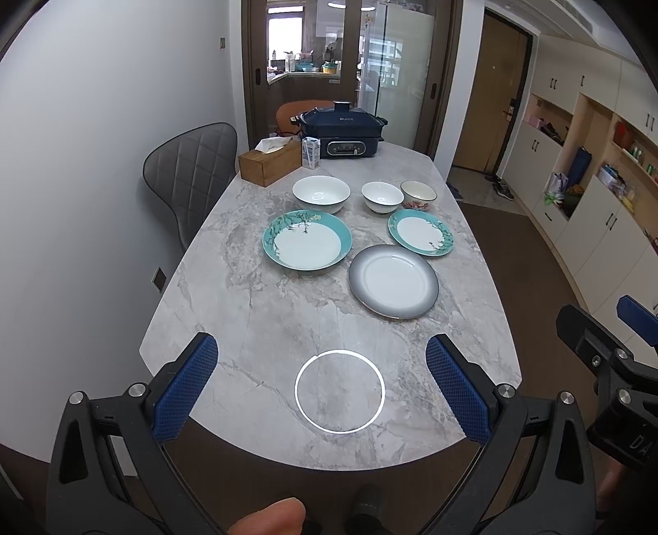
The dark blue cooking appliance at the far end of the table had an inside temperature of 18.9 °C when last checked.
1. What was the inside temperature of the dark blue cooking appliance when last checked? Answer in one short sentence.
Its inside temperature was 18.9 °C.
2. how far behind point (218,436), depth-wise, is the marble table near (255,325) (centimetres)? Answer in a sentence.
The marble table near (255,325) sits deeper in the scene than point (218,436), by 15.2 centimeters.
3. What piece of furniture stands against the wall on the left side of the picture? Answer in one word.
Chair
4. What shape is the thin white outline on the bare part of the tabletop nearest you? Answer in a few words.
A circular ring
5. Please tell me the depth of point (181,349) as seen from the camera. Give it in centimetres. Answer in a sentence.
Point (181,349) appears at a camera distance of 43.2 centimeters.
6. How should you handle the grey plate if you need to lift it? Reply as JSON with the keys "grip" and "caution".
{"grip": "hold it by the rim and keep it level", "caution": "lift gently and avoid knocking the nearby dishes"}
